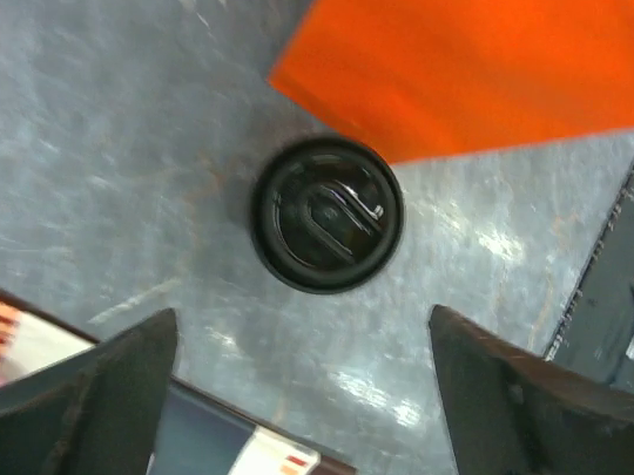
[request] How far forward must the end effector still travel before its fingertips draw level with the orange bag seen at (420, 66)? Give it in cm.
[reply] 10.5 centimeters.
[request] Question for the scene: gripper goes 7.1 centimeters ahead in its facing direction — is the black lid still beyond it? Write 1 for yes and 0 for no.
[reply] 1
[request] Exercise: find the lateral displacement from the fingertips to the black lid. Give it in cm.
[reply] 1.2 centimeters to the right.
